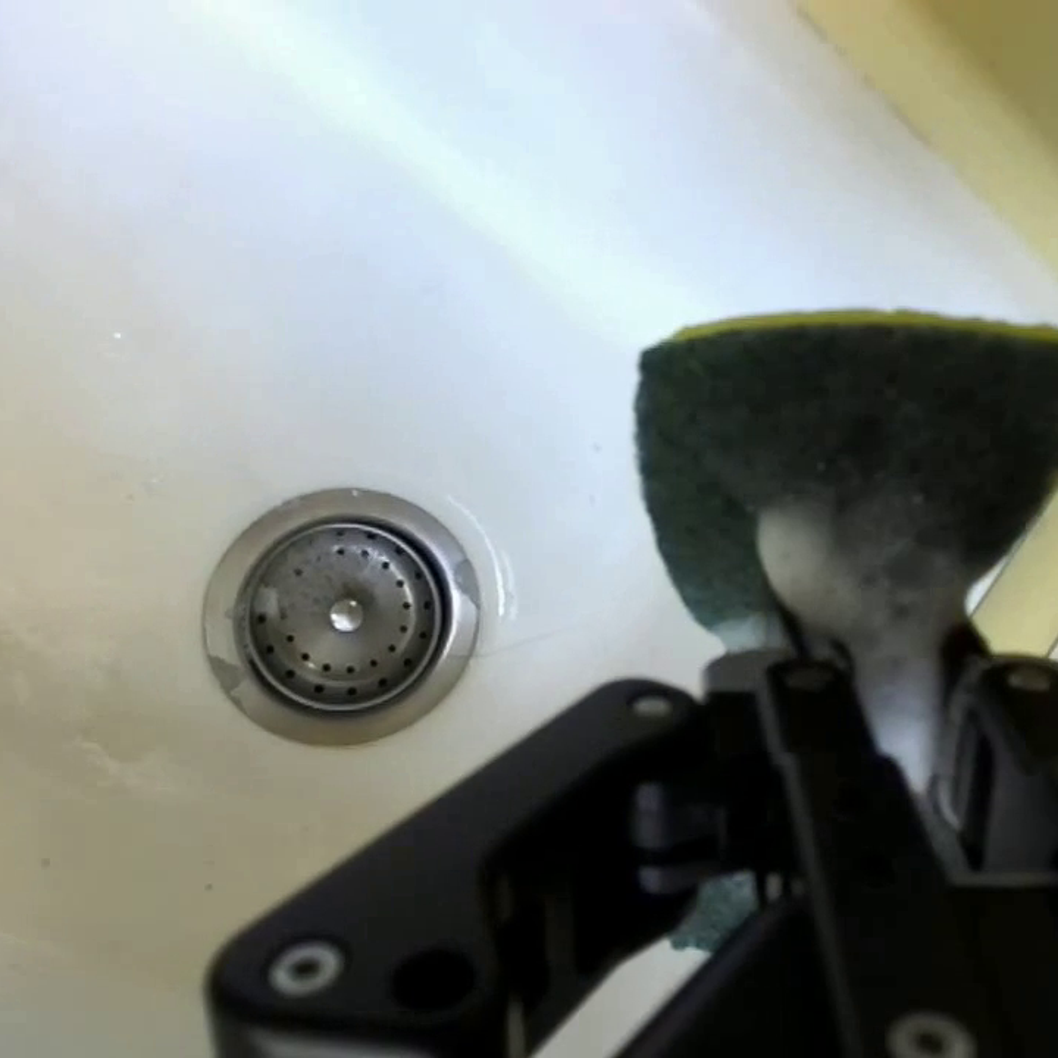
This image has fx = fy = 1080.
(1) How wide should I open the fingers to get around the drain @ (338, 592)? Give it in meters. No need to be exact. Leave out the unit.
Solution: 0.11
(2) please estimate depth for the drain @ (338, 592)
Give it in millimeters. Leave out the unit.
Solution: 455
